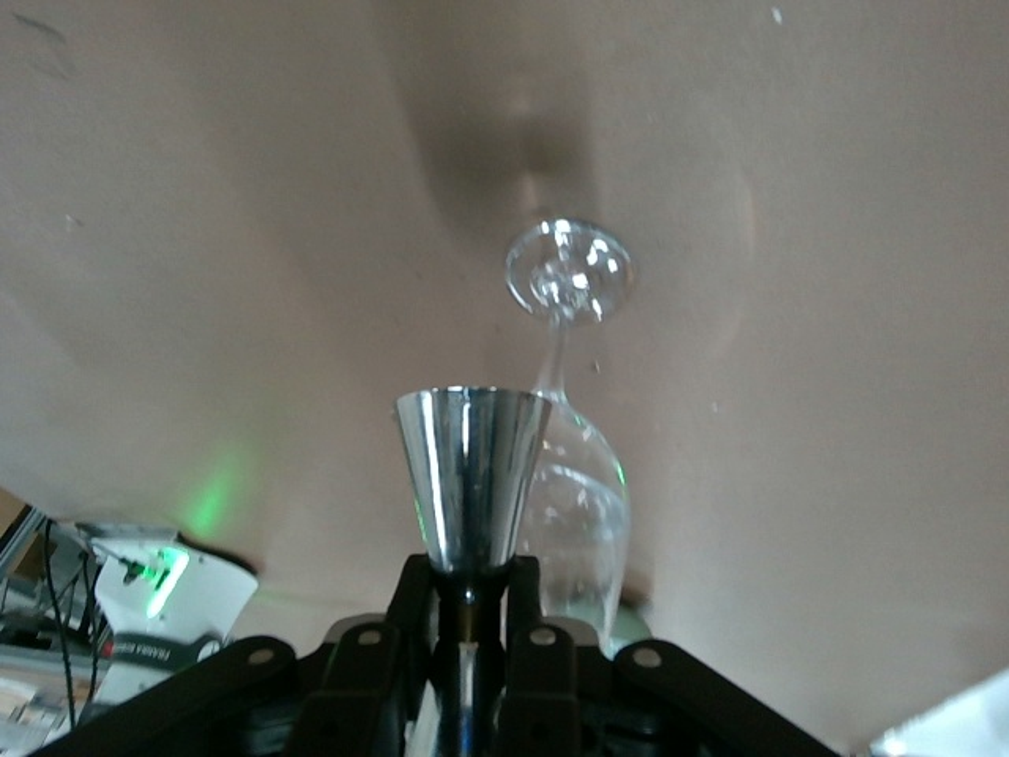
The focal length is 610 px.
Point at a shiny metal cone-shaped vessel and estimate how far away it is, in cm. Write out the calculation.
Pixel: (470, 440)
Edge pixels: (472, 388), (472, 579)
Apparent size = 579 - 388 = 191 px
True size: about 4.3 cm
Depth = focal length * true size / apparent size = 610 * 4.3 / 191 = 13.7 cm
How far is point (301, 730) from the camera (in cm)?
8.6
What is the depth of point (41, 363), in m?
0.490
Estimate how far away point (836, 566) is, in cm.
55.5
